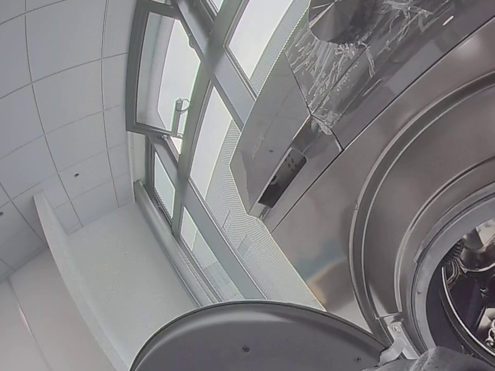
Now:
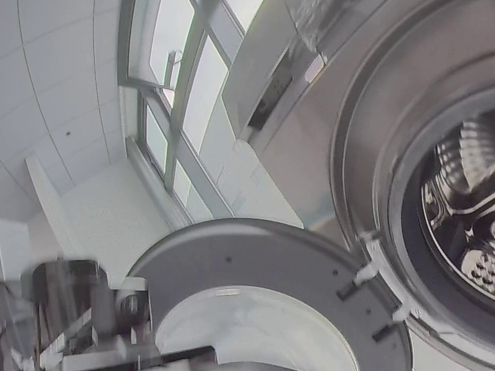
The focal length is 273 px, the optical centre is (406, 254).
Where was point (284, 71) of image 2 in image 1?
[298, 152]
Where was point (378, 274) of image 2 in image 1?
[401, 355]
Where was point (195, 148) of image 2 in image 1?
[201, 195]
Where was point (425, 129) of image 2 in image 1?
[452, 223]
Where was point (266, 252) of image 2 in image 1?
[285, 339]
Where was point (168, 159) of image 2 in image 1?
[176, 205]
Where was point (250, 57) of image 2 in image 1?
[260, 131]
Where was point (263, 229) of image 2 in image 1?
[281, 316]
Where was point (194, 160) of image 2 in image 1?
[200, 206]
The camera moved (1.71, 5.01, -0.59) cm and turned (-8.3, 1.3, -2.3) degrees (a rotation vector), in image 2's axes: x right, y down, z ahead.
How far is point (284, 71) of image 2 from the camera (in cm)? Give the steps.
Match in image 1: (298, 152)
Lens distortion: too large to triangulate
Depth by eye ≈ 23.4 cm
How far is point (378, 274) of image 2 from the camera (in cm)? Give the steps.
Match in image 1: (401, 355)
Lens distortion: small
Corrected for the turn = (401, 355) rotated by (8.3, -1.3, 2.3) degrees = (392, 312)
Parallax in y = 312 - 274 = 38 px
Pixels from centre = 312 - 254 = 58 px
Depth = (focal length * move down - pixels from centre * move ahead) / parallax = (273 * 5.01 - 58 * (-0.59)) / 38 = (1367.73 - (-34.22)) / 38 = 1401.95 / 38 = 36.9 cm
